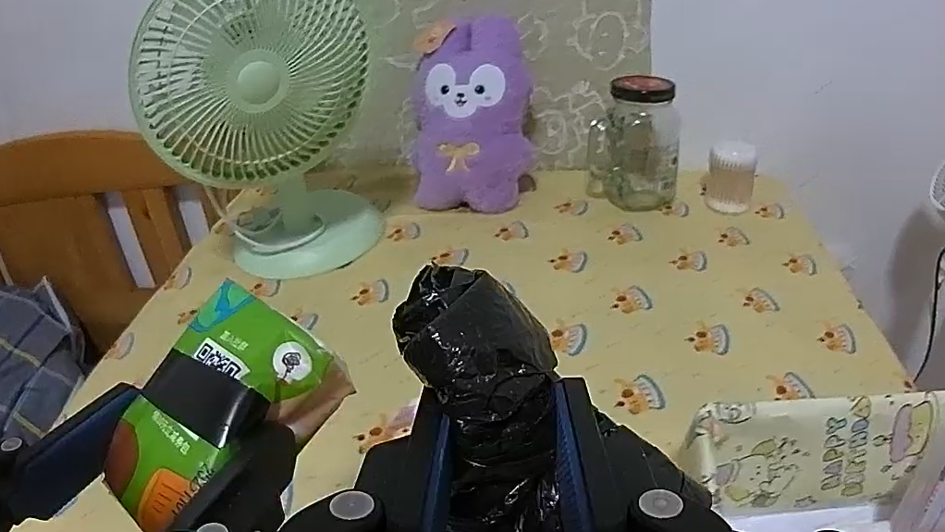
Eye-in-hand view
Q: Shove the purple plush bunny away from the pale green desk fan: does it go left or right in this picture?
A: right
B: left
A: A
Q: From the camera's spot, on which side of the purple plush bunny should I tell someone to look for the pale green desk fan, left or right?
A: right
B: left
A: B
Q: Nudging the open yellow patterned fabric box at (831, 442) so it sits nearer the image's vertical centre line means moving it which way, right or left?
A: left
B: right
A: A
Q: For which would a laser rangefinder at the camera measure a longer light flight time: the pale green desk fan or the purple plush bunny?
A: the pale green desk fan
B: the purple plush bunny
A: B
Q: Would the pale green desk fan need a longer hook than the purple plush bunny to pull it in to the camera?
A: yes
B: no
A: B
